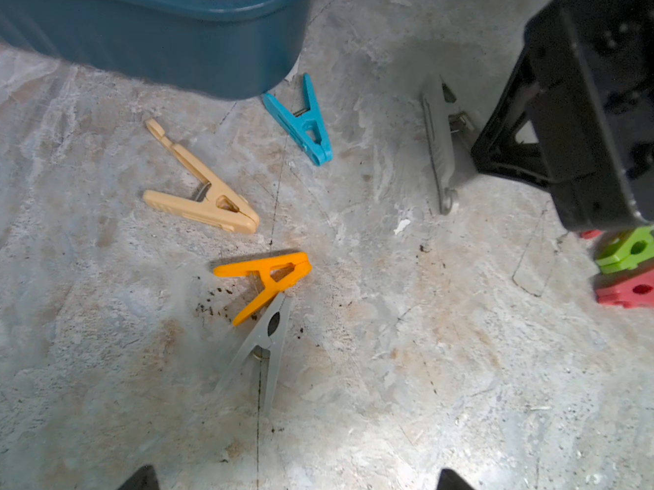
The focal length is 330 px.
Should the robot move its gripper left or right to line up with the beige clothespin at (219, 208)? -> left
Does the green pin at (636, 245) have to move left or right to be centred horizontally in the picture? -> left
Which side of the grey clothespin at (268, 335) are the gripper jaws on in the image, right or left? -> right
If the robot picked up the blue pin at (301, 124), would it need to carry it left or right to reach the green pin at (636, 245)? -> right
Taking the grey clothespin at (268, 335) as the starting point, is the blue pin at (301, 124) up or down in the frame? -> up
